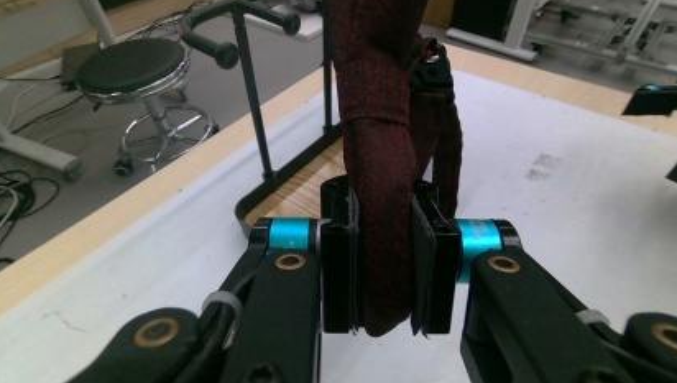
[request] Find a dark red necktie. Give the pixel, then the depth in centimeters.
[reply] x=380, y=115, 8.0 cm
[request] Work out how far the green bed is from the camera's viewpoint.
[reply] I don't see the green bed anywhere in the frame.
